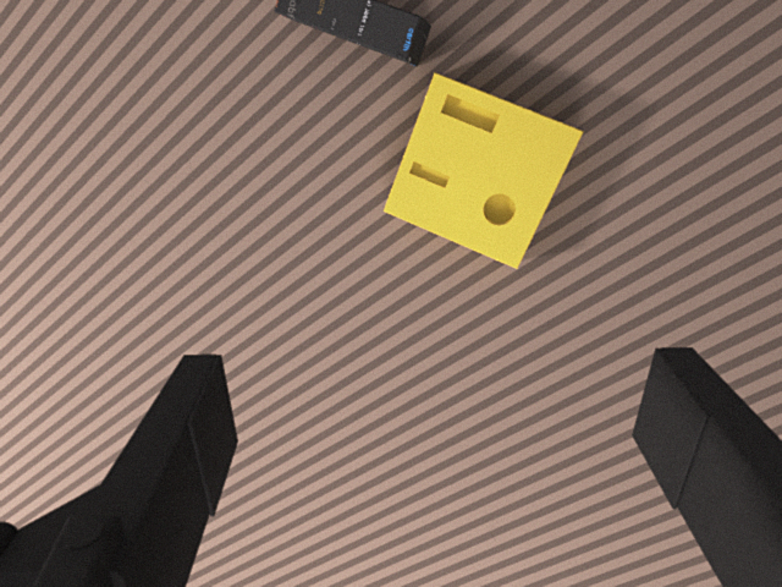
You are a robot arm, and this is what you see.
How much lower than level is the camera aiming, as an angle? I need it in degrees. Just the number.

68

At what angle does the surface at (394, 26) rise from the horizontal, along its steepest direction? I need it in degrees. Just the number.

0

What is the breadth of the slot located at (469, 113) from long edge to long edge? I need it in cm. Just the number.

0.9

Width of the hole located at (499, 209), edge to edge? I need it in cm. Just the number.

1.6

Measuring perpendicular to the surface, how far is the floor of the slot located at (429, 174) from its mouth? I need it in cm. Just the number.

0.4

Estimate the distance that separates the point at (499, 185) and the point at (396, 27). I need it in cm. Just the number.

8.9

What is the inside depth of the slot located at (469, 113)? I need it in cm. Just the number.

0.5

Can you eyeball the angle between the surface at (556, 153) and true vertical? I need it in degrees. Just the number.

90

